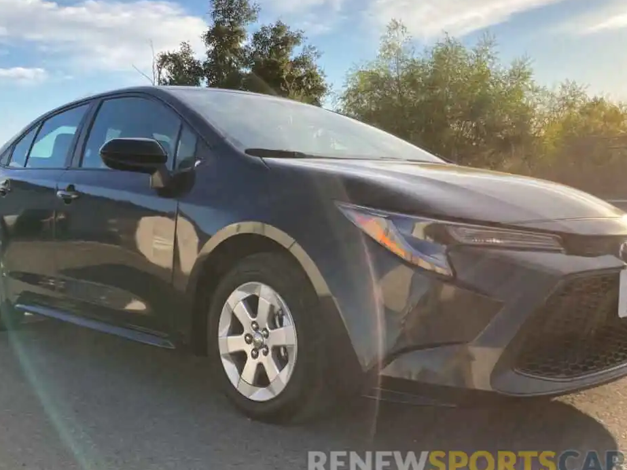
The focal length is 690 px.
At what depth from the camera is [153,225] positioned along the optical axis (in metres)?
3.28

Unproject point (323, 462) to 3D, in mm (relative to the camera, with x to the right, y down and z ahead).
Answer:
(35, 842, 2564)

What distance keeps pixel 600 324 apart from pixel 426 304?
26.9 inches

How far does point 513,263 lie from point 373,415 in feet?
3.50

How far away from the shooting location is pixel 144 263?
131 inches

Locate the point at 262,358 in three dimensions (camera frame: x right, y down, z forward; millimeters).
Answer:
(-209, 505, 2840)

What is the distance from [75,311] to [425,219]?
88.9 inches

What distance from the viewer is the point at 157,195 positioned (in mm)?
3299

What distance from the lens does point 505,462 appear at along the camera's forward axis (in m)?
2.55

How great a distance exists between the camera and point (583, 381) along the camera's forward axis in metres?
2.46

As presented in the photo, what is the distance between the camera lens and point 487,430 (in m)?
2.85

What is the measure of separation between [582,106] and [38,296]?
3490 cm

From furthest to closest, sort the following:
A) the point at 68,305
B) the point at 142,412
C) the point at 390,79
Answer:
the point at 390,79
the point at 68,305
the point at 142,412

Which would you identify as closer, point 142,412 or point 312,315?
point 312,315

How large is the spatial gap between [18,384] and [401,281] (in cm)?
231

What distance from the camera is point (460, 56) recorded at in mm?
29403

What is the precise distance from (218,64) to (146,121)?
88.7 ft

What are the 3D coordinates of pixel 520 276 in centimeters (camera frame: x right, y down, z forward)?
(71, 14, 236)

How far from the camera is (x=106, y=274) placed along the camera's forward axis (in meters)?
3.55

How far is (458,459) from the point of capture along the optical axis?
257cm

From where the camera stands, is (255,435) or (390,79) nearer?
(255,435)

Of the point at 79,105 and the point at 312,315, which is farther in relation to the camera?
the point at 79,105

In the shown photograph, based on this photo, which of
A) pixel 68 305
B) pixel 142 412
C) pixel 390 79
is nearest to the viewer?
pixel 142 412
